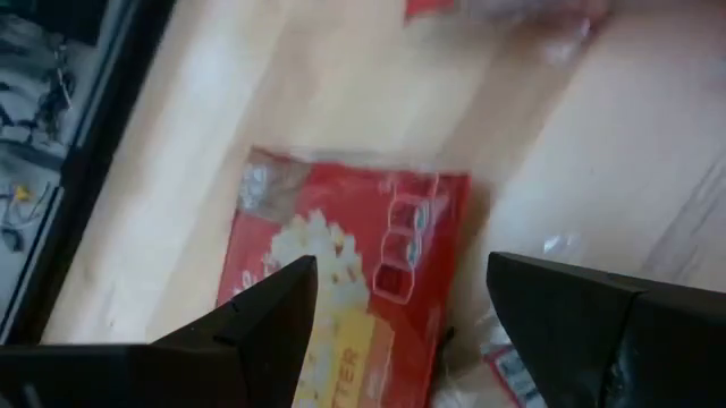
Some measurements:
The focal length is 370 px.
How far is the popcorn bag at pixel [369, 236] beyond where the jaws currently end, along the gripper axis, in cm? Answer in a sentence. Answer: The forward offset of the popcorn bag at pixel [369, 236] from the gripper's fingertips along the approach axis is 1.9cm.
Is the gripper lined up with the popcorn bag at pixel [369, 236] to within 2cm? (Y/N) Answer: Y
